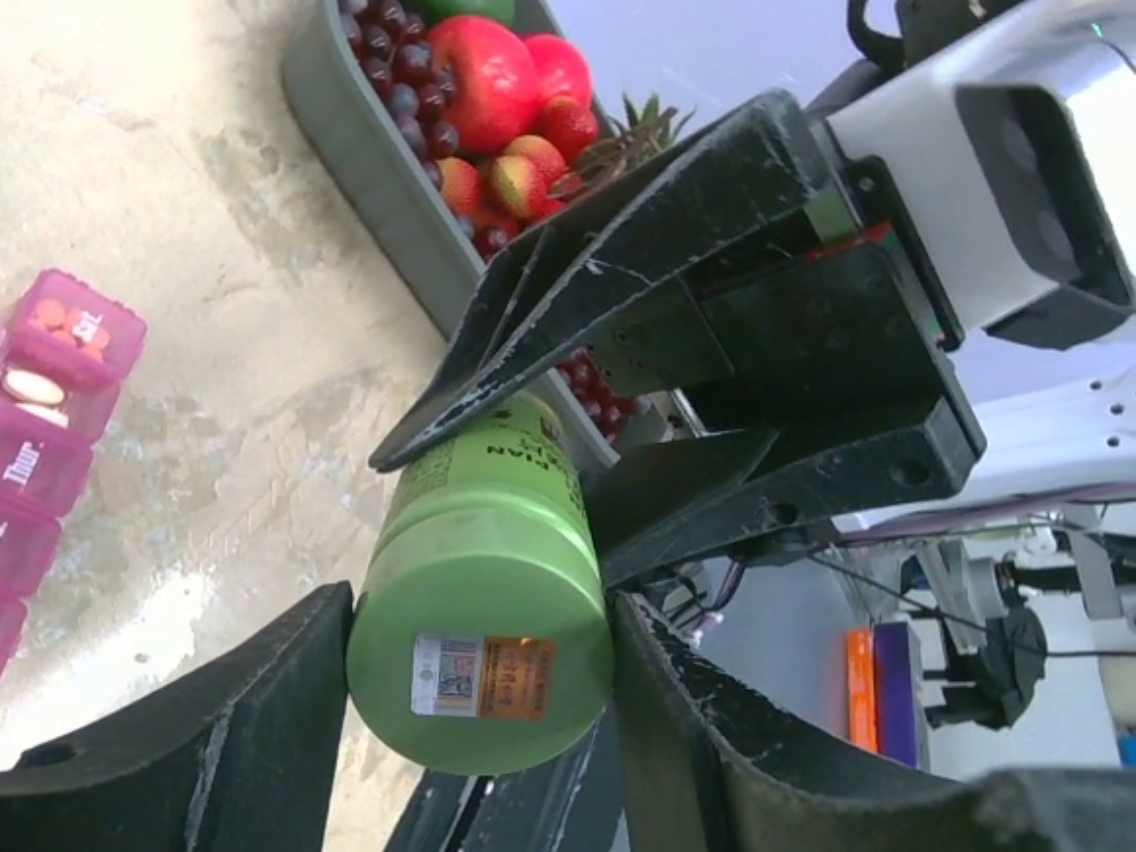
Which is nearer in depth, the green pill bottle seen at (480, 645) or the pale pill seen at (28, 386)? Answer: The green pill bottle
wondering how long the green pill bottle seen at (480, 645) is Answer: 2.9 inches
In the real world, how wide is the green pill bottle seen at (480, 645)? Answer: 1.7 inches
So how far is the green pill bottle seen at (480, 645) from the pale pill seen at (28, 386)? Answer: 8.7 inches
